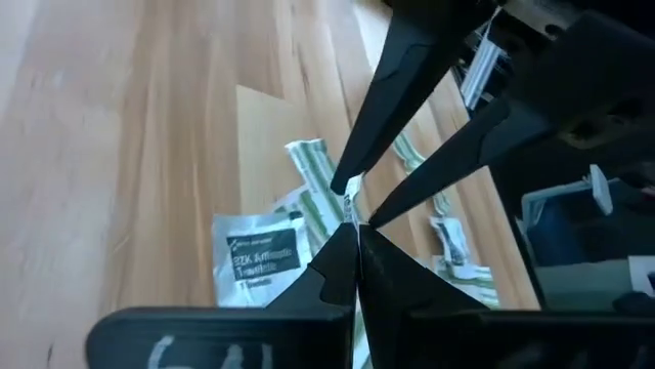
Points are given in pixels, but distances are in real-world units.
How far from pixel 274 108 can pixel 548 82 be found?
0.14 m

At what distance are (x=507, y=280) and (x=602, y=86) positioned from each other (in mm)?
271

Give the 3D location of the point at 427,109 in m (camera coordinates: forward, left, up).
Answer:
(0.338, -0.100, 0.080)

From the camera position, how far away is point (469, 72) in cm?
42.6

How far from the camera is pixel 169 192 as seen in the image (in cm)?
13.5

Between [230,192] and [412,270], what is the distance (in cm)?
10.4

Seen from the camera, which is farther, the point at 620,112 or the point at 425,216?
the point at 425,216

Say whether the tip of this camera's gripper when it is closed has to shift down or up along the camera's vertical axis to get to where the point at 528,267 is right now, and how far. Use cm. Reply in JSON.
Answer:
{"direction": "down", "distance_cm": 6.5}

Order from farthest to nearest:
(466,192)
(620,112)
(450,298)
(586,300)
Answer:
(586,300) > (466,192) > (620,112) > (450,298)

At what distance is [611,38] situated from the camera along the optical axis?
7.2cm

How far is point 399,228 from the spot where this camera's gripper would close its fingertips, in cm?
12.4

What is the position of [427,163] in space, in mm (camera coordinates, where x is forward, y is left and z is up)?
(98, -29, 7)

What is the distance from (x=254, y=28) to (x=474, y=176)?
26.0cm

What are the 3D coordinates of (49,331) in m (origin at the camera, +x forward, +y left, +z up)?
(0.097, 0.082, -0.042)

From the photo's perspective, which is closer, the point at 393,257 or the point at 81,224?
the point at 393,257

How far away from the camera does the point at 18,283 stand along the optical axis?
0.316 ft

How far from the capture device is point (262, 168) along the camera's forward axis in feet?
0.56

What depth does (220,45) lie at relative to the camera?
0.611 feet

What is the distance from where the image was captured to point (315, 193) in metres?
0.18

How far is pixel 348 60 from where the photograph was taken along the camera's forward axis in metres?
0.27

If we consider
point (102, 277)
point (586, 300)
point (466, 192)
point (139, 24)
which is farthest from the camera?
point (586, 300)

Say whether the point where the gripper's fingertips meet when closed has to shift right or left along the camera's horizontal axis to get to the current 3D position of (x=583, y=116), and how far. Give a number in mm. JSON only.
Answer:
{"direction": "right", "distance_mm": 52}

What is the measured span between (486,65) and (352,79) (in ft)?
0.80

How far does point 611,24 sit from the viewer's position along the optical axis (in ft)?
0.23

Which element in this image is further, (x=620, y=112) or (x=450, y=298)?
(x=620, y=112)

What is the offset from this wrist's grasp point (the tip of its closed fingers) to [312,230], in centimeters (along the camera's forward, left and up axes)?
(6.3, 1.9, -0.3)

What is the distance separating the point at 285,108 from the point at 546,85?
0.14 meters
